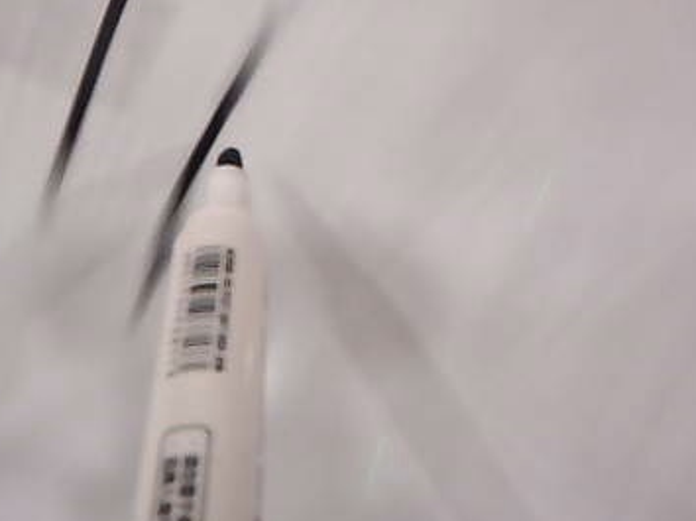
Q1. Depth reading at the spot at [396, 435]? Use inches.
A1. 7.9 inches.

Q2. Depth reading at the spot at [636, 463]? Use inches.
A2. 7.7 inches.

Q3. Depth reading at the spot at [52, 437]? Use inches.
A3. 8.3 inches.

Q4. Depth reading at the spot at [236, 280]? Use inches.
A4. 4.9 inches.

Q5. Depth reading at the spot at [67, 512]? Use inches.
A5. 8.7 inches.

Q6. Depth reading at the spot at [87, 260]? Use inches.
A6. 7.5 inches.

